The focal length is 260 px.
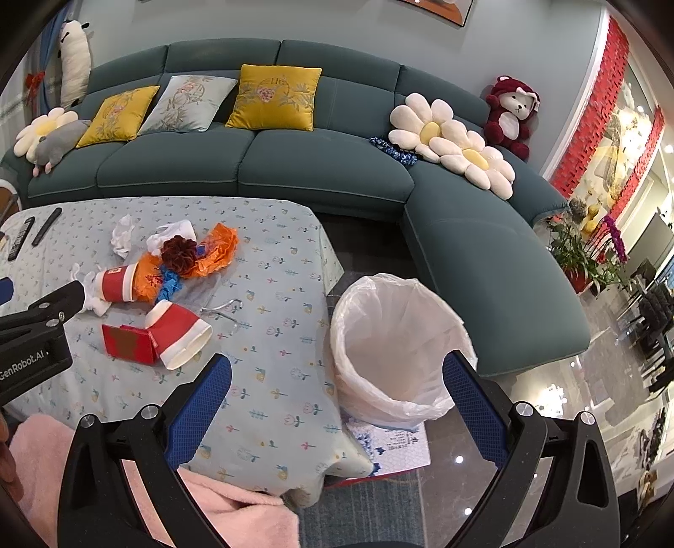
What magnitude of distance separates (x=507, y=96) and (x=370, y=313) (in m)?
1.80

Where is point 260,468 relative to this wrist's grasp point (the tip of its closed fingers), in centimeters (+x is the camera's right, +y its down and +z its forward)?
(-9.5, 18.5, 11.6)

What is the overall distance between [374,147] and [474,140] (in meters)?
0.67

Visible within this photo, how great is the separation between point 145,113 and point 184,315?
53.85 inches

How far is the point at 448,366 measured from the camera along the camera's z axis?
0.341 feet

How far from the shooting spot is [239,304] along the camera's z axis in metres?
0.39

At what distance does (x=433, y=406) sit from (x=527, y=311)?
1.700 ft

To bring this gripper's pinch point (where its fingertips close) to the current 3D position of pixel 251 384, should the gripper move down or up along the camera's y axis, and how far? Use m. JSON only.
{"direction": "down", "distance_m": 0.097}

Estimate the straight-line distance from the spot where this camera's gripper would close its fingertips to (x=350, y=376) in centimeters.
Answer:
21.3

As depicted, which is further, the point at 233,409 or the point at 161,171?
the point at 161,171

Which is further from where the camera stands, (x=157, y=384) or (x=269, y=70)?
(x=269, y=70)

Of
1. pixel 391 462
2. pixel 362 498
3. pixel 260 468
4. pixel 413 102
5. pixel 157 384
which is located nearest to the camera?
pixel 260 468

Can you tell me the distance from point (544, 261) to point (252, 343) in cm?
105.9

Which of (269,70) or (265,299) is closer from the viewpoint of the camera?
(265,299)

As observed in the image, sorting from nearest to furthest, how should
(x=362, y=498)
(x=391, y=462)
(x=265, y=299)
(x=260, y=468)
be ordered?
(x=260, y=468)
(x=265, y=299)
(x=391, y=462)
(x=362, y=498)

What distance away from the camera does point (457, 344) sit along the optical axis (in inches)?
16.92

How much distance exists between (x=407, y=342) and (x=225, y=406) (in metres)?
0.39

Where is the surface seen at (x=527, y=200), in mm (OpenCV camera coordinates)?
(1049, -462, 1126)

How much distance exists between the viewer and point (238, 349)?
345 millimetres

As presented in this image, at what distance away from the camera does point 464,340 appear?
0.42m

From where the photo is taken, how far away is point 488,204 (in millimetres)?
973

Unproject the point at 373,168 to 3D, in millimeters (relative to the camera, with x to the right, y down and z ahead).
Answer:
(140, -463, 974)

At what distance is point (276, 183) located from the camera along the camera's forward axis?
2.927ft

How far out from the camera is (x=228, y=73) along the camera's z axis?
0.98 meters

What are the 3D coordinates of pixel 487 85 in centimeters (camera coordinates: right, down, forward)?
(107.7, -143.2, 124.7)

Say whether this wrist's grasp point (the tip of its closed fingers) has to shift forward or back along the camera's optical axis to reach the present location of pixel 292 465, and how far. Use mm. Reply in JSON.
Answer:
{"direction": "forward", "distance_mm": 130}

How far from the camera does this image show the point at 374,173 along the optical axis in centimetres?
96.8
